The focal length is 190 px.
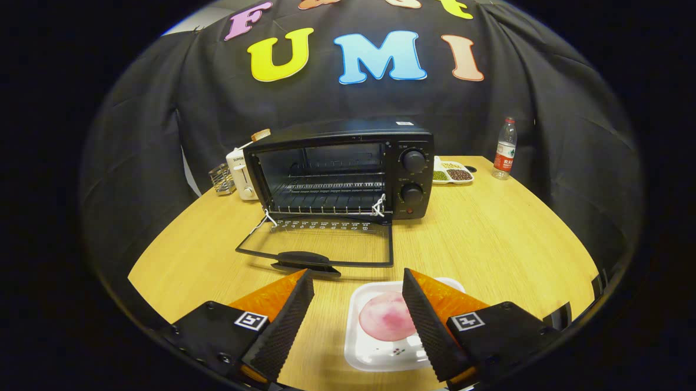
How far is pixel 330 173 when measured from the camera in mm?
504

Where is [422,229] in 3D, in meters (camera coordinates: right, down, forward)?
(0.133, 0.070, 0.322)

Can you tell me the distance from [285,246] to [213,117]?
0.799 m

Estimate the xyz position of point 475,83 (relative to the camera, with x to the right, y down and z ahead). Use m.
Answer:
(0.503, -0.533, 0.524)

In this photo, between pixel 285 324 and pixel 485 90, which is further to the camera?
pixel 485 90

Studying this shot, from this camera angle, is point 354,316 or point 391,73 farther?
point 391,73

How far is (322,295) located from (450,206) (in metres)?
0.317

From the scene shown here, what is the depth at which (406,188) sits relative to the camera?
0.302 metres

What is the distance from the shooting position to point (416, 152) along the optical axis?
265 mm

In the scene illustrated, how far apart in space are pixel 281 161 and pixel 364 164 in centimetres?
22.2

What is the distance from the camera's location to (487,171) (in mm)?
495

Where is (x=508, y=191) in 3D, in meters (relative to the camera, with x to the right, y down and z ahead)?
(0.425, -0.016, 0.385)

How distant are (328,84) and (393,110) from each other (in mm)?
269

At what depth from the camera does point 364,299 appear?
0.215 metres

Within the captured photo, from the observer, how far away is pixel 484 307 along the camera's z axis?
66 mm

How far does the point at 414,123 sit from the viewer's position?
34.6 centimetres

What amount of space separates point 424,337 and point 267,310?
0.287 ft

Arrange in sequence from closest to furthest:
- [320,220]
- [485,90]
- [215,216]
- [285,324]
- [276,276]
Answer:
[285,324], [276,276], [320,220], [215,216], [485,90]

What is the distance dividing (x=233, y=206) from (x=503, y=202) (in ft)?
2.315

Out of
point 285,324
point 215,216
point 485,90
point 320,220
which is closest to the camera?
point 285,324

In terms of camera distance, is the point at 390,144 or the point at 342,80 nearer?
the point at 390,144

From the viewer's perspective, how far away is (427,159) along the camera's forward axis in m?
0.271

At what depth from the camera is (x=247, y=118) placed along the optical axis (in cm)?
67.4
